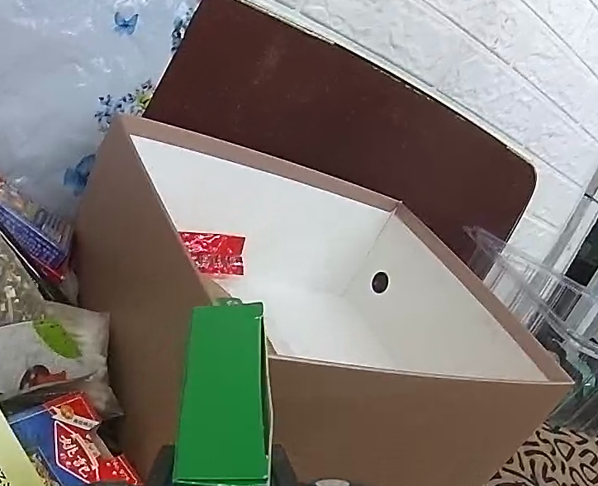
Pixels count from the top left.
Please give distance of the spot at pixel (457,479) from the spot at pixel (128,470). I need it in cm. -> Approximately 25.7 cm.
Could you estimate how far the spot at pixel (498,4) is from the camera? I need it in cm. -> The camera is 64.4 cm from the spot at pixel (498,4).
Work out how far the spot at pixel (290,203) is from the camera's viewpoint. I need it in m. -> 0.551 m.
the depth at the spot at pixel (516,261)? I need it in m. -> Maybe 0.762 m.
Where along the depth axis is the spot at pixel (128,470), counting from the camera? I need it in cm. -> The depth is 27.9 cm.
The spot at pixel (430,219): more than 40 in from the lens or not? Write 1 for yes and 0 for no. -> 0
